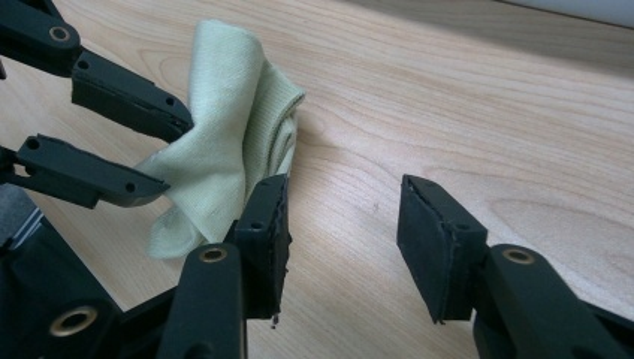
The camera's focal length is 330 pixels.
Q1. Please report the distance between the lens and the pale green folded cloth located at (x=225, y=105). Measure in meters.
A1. 0.128 meters from the camera.

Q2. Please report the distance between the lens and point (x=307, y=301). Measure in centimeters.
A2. Looks like 13.7 centimeters.

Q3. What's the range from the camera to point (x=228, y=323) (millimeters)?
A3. Looks like 50 millimeters.

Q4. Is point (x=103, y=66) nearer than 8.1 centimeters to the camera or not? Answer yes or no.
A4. no

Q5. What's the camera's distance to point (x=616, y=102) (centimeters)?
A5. Somewhere near 12.8 centimeters.

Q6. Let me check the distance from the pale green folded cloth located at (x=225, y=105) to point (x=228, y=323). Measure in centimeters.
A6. Somewhere around 9.6 centimeters.

